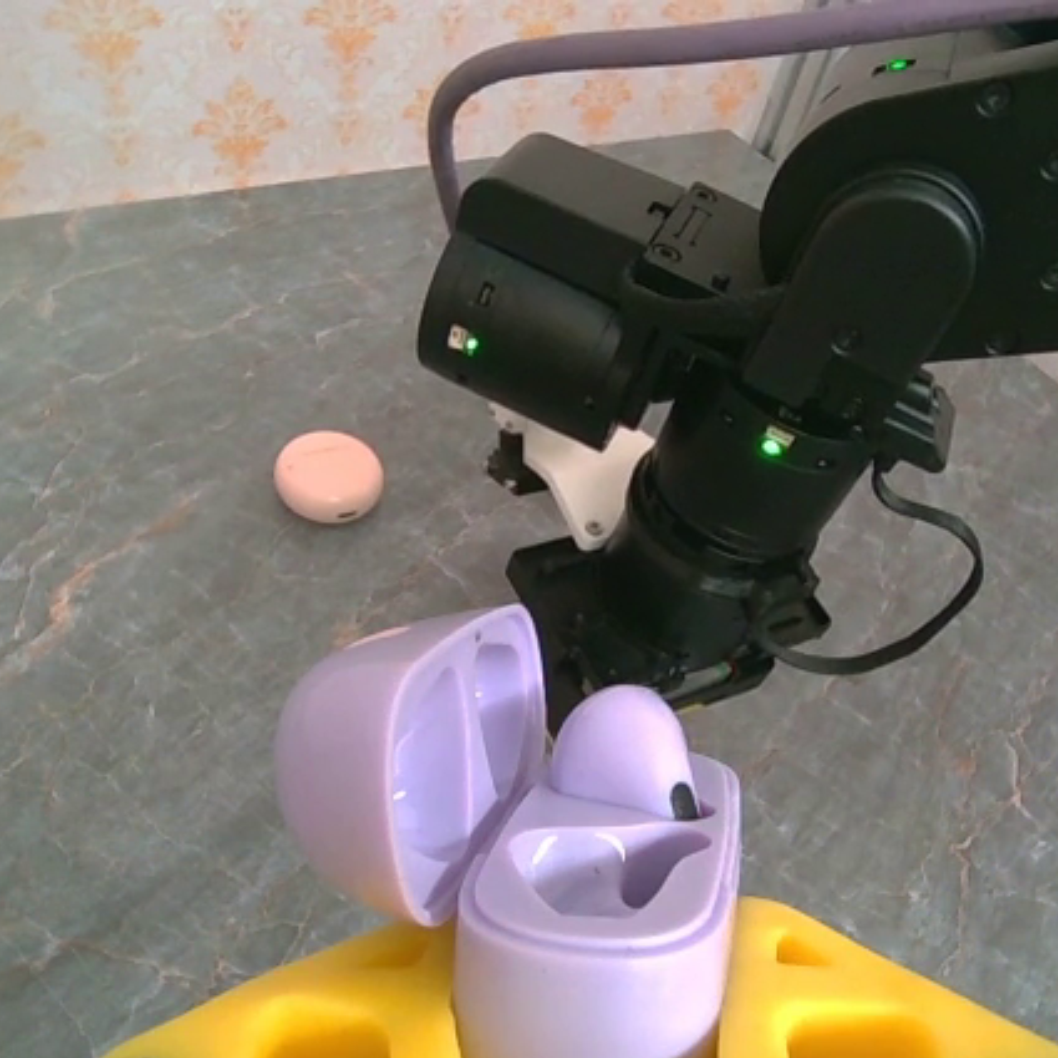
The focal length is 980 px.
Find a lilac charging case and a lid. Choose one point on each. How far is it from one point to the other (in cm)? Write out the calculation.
Lilac charging case: at (429, 797), depth ≈ 7.8 cm
Lid: at (411, 735), depth ≈ 7.6 cm
Offset across the image ≈ 0.5 cm
Depth offset = 7.8 - 7.6 = 0.2 cm
Distance = √(offset across the image² + depth offset²) = √(0.5² + 0.2²) = 0.5 cm
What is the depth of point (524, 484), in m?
0.381
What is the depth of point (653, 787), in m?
0.086
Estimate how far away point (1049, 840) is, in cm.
43.6
